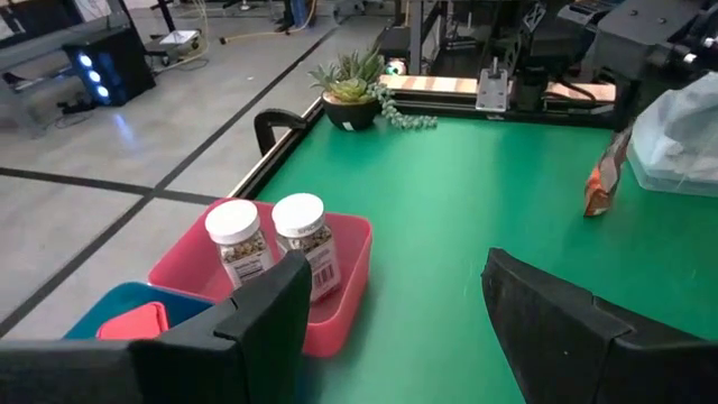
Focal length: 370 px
> How far is the lid @ [232, 218] laterally from where the fingertips are?
left by 128 mm
> Shift the hand to face the pink tray @ [187, 271]: how much over and up or down?
left by 189 mm, then down by 134 mm
